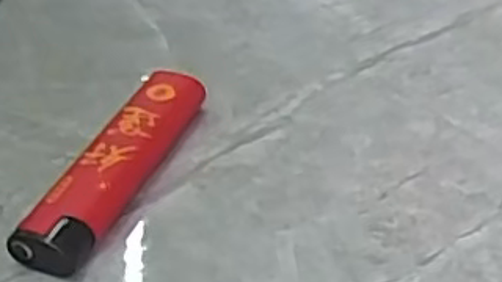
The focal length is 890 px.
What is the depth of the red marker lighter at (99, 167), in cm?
23.9
